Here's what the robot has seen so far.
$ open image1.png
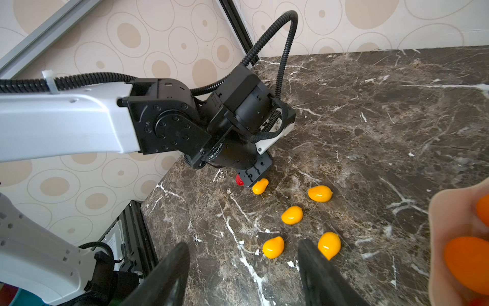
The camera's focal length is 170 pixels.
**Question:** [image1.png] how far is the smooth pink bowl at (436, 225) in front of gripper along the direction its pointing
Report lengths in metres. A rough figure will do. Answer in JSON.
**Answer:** {"answer_m": 0.06}

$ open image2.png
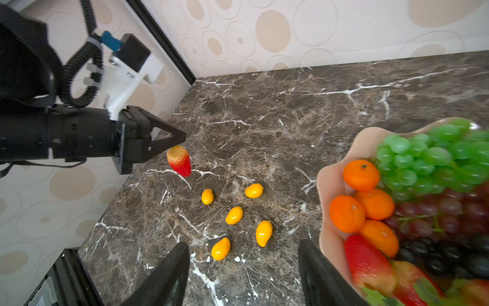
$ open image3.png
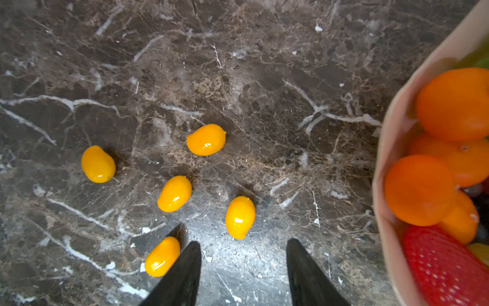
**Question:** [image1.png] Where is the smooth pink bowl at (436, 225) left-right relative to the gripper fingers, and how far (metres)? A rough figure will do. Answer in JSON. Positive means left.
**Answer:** {"left_m": -0.20}

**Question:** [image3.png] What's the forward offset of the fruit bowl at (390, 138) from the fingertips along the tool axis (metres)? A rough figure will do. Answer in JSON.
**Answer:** {"answer_m": 0.04}

